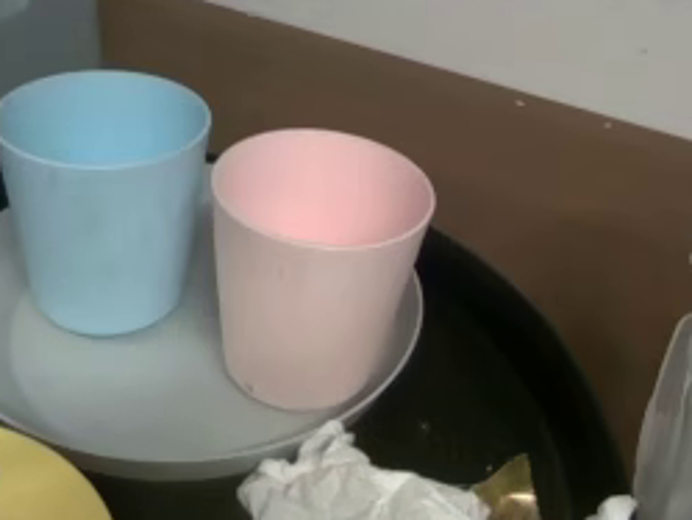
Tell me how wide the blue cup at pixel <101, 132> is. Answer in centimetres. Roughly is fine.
To fit around the blue cup at pixel <101, 132>, the fingers should spread 6 cm.

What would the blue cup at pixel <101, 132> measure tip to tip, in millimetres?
The longest side of the blue cup at pixel <101, 132> is approximately 102 mm.

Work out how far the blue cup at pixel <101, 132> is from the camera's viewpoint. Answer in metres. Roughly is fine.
From the viewpoint of this photo, the blue cup at pixel <101, 132> is 0.36 m away.

